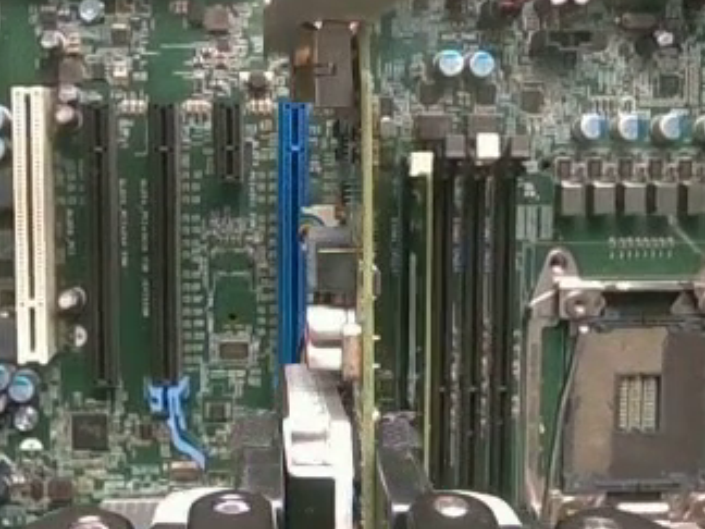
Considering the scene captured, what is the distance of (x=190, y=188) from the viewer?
27.1cm

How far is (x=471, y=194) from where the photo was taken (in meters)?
0.28

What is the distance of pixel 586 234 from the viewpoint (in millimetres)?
290

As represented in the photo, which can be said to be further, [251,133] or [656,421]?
[656,421]

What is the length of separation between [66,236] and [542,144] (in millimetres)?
157

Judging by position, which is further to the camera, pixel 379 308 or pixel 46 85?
pixel 379 308

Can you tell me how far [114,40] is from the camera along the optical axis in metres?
0.26

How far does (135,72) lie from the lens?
264 millimetres

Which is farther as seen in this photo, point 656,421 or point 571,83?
point 656,421

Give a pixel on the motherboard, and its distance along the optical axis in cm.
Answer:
[170, 83], 26.6 cm

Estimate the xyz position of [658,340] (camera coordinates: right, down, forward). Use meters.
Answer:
(0.101, 0.024, 0.296)

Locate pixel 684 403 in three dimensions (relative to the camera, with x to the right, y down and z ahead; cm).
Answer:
(11.0, 4.6, 30.2)

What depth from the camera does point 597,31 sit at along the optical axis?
279mm

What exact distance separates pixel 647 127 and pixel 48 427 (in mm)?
219

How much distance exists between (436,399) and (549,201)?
0.07 m

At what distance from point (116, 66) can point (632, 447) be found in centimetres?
21.1

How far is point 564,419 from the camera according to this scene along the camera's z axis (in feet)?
0.97

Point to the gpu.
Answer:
[334, 366]

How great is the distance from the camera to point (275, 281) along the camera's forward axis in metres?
0.28
